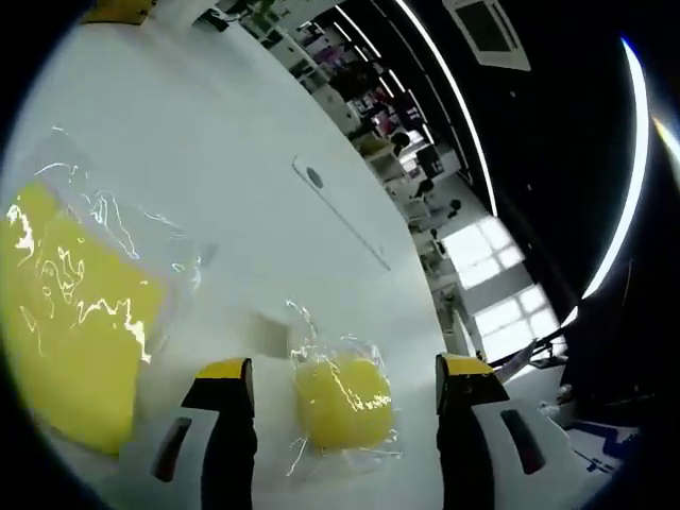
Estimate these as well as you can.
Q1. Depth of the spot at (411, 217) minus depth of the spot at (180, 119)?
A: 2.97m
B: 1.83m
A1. A

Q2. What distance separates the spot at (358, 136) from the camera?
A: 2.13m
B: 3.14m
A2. B

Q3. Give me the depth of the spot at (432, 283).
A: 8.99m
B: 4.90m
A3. B

